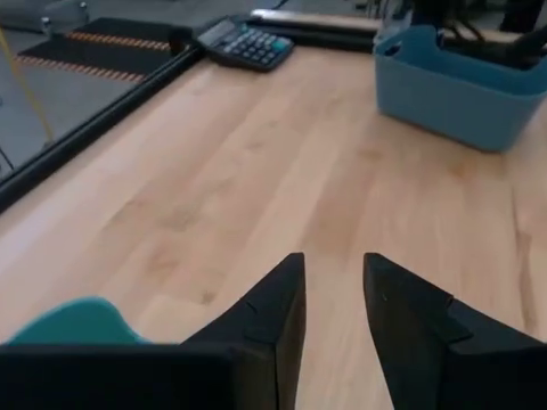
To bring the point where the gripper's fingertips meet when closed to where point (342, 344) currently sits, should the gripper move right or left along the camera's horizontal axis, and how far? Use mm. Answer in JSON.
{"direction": "right", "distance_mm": 32}

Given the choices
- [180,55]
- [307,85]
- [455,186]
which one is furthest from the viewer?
[180,55]

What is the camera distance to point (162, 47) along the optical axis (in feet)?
10.146

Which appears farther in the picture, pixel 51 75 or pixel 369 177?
pixel 51 75

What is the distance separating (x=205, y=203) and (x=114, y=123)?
0.216 m

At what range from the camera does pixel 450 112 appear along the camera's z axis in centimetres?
40.9

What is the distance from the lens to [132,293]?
31.1 cm

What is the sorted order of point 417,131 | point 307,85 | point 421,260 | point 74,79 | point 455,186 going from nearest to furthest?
point 421,260
point 455,186
point 417,131
point 307,85
point 74,79

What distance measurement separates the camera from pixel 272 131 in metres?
0.476

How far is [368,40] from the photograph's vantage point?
0.636 metres

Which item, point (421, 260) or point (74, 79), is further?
point (74, 79)

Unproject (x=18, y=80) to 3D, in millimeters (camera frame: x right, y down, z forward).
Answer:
(-1767, -869, 2700)

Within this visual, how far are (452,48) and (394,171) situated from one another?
1.108ft

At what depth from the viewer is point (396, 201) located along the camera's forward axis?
366mm

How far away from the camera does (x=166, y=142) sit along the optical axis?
471mm

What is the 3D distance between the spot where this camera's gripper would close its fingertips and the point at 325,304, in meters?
0.190

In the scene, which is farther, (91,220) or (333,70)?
(333,70)

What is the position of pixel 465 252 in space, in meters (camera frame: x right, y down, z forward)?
(0.169, 0.042, 0.312)

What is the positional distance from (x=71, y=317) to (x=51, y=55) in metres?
3.592

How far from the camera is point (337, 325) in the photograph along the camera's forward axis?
0.274 m

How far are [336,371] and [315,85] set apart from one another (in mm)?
429

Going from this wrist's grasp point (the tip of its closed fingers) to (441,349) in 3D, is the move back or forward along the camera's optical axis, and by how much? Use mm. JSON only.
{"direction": "back", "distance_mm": 49}

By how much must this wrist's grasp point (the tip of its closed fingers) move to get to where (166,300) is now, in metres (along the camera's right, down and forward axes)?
(-0.104, 0.057, 0.195)

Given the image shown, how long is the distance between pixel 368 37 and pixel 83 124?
0.484 m

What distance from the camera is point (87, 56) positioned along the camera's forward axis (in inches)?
120.31

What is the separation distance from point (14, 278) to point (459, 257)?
386mm

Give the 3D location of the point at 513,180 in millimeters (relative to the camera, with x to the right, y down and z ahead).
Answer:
(257, -26, 375)
